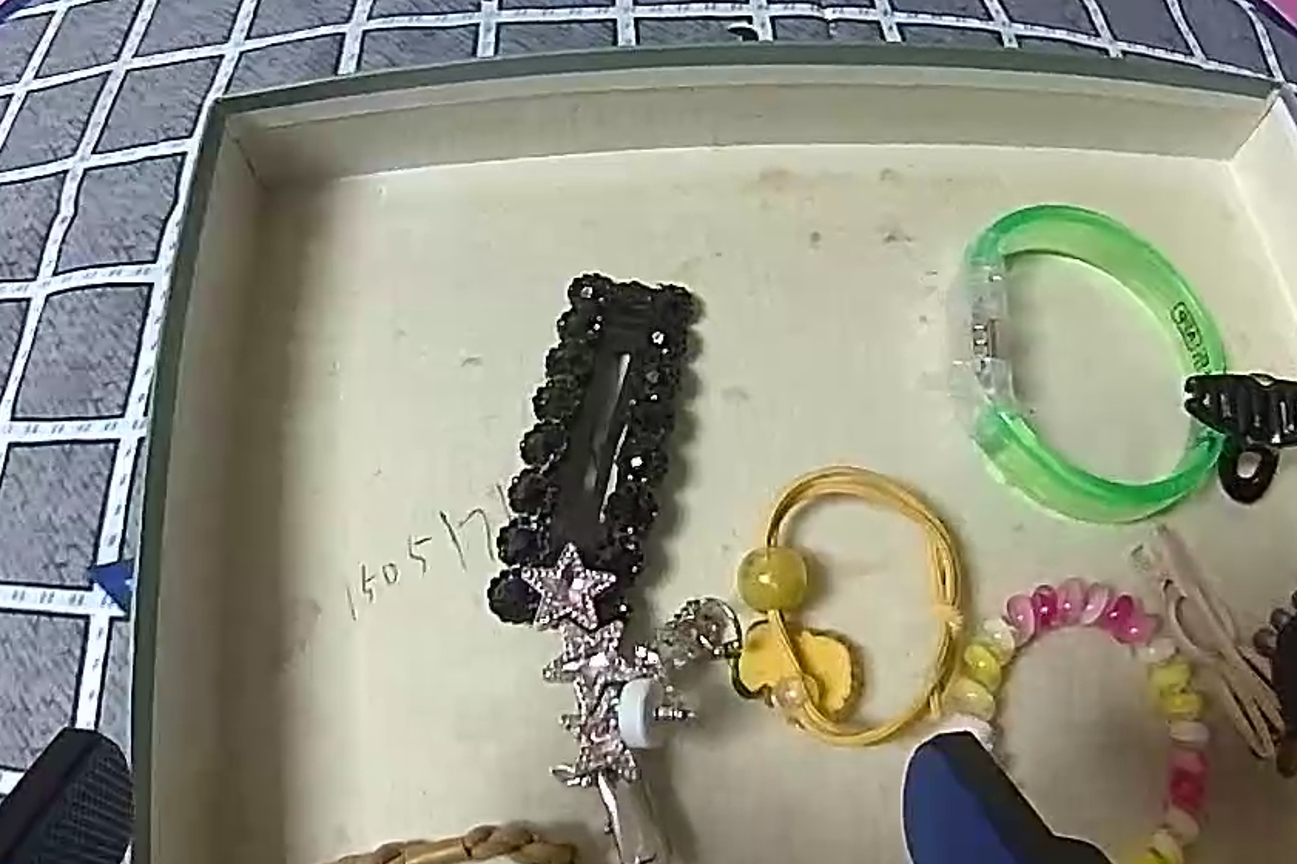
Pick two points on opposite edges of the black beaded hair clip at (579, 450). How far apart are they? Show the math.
Real size ≈ 3.0 cm
Endpoints: (524, 438), (665, 470)
Size in pixels = √((665 - 524)² + (470 - 438)²) = 145 px
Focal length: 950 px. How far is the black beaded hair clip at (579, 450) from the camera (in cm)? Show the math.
Distance from the camera = focal length · real size / size in pixels = 950 · 3.0 / 145 = 19.7 cm
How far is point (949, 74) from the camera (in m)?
0.204
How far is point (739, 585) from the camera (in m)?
0.180
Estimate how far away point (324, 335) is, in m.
0.218
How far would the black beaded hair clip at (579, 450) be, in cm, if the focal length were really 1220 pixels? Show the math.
Distance from the camera = focal length · real size / size in pixels = 1220 · 3.0 / 145 = 25.2 cm
